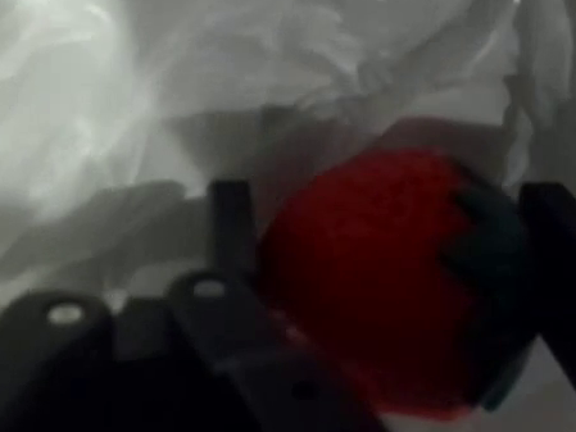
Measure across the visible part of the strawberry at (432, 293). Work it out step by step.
True size ~ 4.3 cm
Endpoints: (316, 177), (515, 376)
Apparent size = sqrt((515 - 316)**2 + (376 - 177)**2) = 281 px
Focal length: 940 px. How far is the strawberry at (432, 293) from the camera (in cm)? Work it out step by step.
Depth = focal length * true size / apparent size = 940 * 4.3 / 281 = 14.4 cm
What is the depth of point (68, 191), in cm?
16.6
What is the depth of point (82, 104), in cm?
16.0
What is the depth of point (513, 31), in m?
0.159
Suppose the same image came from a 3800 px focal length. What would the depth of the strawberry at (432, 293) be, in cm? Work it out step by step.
Depth = focal length * true size / apparent size = 3800 * 4.3 / 281 = 58.1 cm
